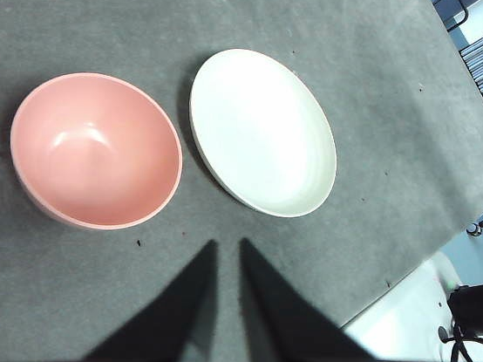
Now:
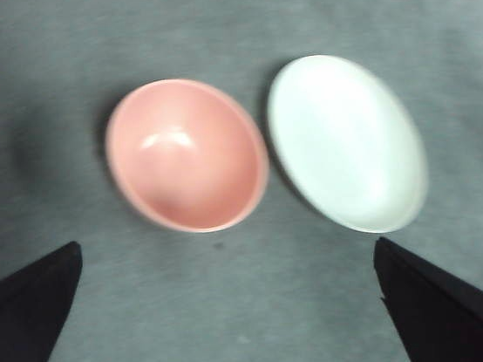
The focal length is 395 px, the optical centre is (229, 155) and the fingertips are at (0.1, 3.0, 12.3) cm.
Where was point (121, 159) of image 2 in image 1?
[27, 159]
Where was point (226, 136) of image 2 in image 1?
[144, 130]
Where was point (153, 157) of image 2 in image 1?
[64, 155]
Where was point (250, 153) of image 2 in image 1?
[169, 146]
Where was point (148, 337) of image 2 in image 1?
[63, 342]
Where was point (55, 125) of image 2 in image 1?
out of view
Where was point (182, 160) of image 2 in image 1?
[97, 157]
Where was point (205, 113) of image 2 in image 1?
[121, 108]
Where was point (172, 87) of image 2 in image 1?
[84, 81]
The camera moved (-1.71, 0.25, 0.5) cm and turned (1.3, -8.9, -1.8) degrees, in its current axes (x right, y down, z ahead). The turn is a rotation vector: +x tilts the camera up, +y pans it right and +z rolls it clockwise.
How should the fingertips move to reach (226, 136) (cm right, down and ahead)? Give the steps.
In image 1: (144, 130)
Lens distortion: small
With the camera's turn undone = (144, 130) rotated by (-1.3, 8.9, 1.8) degrees = (207, 138)
Disparity in x = 207 − 226 = -19 px
Pixels from centre = 207 − 229 = -22 px
Depth = (focal length × move right − pixels from centre × move ahead) ÷ disparity = (395 × (-1.71) − (-22) × 0.5) ÷ (-19) = (-675.45 − (-11)) ÷ (-19) = -664.45 ÷ (-19) = 35.0 cm
Right of the camera = (x − centre x) × depth ÷ focal length = (226 − 229) × 35.0 ÷ 395 = -0.3 cm
Down from the camera = (y − centre y) × depth ÷ focal length = (136 − 155) × 35.0 ÷ 395 = -1.7 cm
From the fingertips = (right, down, depth) − fingertips = (-0.3, -1.7, 35.0) − (0.1, 3.0, 12.3) = (-0.4, -4.7, 22.7) cm
If I closed now, would that point be between the fingertips? no
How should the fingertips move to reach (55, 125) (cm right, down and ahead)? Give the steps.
In image 1: out of view, so can't triangulate
Estimated depth ≈ 31.0 cm
Right of the camera = (x − centre x) × depth ÷ focal length = (55 − 229) × 31.0 ÷ 395 = -13.7 cm
Down from the camera = (y − centre y) × depth ÷ focal length = (125 − 155) × 31.0 ÷ 395 = -2.4 cm
From the fingertips = (right, down, depth) − fingertips = (-13.7, -2.4, 31.0) − (0.1, 3.0, 12.3) = (-13.8, -5.4, 18.7) cm
If I closed now, would that point be between the fingertips? no
